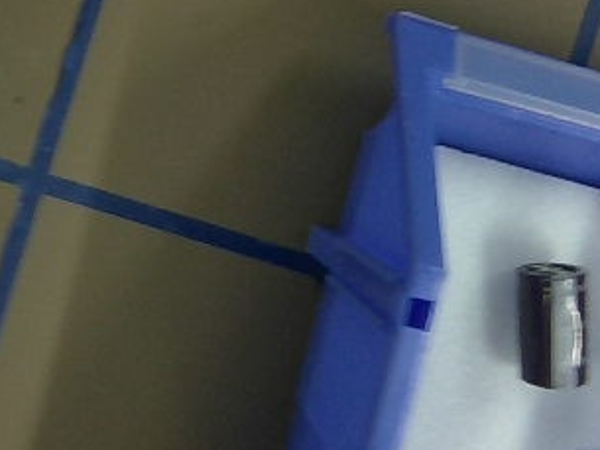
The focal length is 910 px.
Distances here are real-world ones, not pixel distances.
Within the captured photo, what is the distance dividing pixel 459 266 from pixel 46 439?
210 millimetres

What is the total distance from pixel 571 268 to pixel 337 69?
0.142 meters

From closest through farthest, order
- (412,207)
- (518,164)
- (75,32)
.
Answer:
(412,207) < (75,32) < (518,164)

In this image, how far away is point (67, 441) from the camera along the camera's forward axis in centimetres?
43.3

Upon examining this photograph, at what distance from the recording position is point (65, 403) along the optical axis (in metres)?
0.430

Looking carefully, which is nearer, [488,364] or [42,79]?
[42,79]

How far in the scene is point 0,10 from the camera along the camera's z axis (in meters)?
0.393

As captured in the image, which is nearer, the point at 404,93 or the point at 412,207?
the point at 412,207

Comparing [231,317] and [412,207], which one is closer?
[412,207]

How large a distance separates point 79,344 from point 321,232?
12.5 centimetres

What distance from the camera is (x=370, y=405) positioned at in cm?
33.2

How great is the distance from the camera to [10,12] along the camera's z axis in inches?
15.52

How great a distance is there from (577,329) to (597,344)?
3.5 cm

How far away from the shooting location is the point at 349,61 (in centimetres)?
43.2

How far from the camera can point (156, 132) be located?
1.369 ft

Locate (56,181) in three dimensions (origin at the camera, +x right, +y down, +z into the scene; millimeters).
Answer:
(-112, -20, 411)

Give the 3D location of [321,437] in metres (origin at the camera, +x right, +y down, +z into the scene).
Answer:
(0.009, 0.089, 0.397)

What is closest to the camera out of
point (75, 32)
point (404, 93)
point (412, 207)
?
point (412, 207)

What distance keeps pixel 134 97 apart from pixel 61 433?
6.38 inches

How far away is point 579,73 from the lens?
40.6cm

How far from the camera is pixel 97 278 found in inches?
16.65

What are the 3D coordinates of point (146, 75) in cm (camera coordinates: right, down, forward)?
(-7.1, -6.9, 41.2)

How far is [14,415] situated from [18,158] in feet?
0.397
